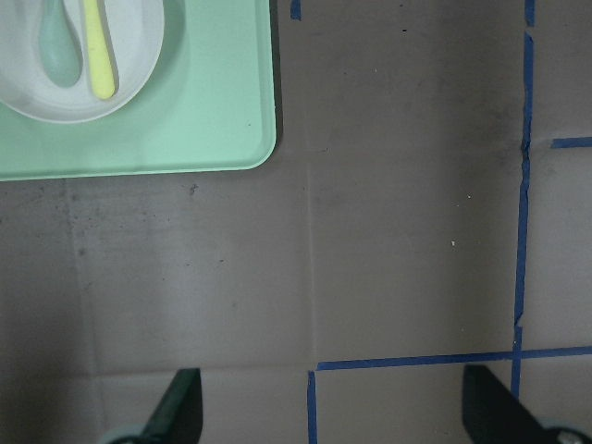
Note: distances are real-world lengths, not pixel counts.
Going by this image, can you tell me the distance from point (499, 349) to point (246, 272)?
11.92 inches

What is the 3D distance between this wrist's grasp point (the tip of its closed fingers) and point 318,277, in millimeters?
311

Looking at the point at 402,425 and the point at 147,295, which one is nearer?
the point at 147,295

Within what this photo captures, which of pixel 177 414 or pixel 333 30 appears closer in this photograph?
pixel 177 414

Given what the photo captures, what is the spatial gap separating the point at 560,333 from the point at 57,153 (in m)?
0.584

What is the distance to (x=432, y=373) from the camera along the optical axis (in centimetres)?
49.6

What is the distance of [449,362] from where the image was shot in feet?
1.621

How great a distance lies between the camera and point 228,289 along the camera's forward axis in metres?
0.470

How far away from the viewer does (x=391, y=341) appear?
48.8 cm

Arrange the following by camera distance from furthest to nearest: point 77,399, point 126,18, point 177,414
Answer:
point 77,399 → point 126,18 → point 177,414

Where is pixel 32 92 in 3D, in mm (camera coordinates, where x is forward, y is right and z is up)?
(427, -264, 131)

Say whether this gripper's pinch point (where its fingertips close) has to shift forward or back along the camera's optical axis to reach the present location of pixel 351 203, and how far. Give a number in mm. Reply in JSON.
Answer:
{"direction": "forward", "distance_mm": 298}

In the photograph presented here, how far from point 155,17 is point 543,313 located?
521 mm

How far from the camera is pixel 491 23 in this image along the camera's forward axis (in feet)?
1.410

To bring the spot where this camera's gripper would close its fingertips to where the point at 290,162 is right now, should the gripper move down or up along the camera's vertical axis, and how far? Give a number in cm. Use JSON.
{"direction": "up", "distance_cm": 12.2}

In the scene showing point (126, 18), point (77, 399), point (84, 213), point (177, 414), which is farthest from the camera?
point (77, 399)

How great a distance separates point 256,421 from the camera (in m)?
0.500

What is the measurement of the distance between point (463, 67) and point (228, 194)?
10.82 inches

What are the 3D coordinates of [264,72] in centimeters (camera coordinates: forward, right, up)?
(43.1, -3.3, 15.1)

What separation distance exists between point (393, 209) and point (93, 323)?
1.150 ft

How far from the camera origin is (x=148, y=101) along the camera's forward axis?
0.433 m

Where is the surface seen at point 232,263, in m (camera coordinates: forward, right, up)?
(0.466, -0.070, -0.043)

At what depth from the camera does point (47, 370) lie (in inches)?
18.91

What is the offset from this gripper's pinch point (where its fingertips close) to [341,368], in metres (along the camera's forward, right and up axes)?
(0.331, 0.039, -0.108)

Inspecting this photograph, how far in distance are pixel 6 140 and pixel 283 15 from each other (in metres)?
0.306

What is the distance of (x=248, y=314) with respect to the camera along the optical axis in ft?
1.563
